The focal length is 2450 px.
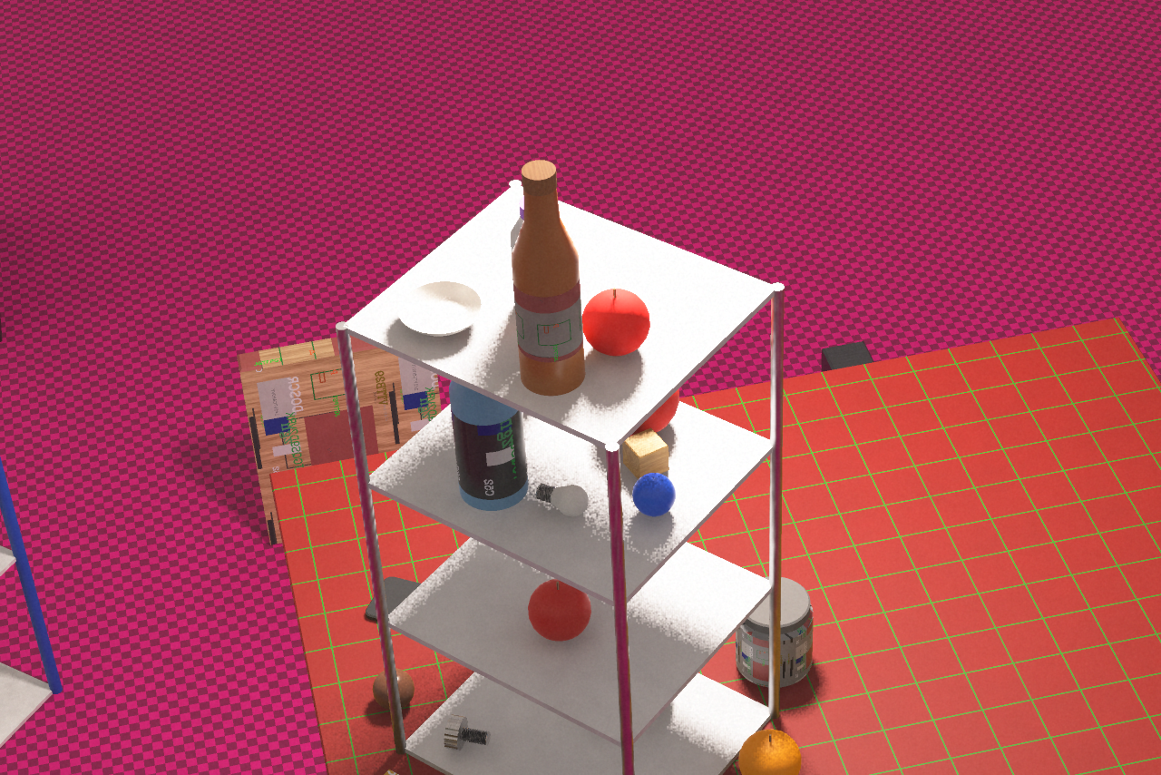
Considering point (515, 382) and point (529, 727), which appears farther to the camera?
point (529, 727)

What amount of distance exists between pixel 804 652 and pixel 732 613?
20.1cm

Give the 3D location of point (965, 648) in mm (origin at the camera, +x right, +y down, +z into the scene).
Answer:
(441, 298, 2801)

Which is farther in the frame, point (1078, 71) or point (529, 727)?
point (1078, 71)

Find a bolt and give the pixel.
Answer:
(463,733)

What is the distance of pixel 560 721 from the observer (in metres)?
2.734

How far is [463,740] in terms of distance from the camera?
2700 millimetres

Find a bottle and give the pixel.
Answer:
(488,450)

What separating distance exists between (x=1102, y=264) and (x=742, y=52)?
1.037 m

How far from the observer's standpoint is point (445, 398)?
4.520 metres

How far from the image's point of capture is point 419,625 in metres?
2.579

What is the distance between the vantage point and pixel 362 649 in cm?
284.3

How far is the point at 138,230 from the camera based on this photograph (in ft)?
16.293

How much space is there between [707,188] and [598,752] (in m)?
2.439

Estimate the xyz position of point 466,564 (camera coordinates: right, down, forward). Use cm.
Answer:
(-12.3, 19.1, 264.7)

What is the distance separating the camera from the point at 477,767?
2689 millimetres

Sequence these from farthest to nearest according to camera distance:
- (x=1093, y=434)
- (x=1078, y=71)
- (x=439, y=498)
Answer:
(x=1078, y=71)
(x=1093, y=434)
(x=439, y=498)

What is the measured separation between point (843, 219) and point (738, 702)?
2277 mm

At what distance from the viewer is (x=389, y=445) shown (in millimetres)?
4156
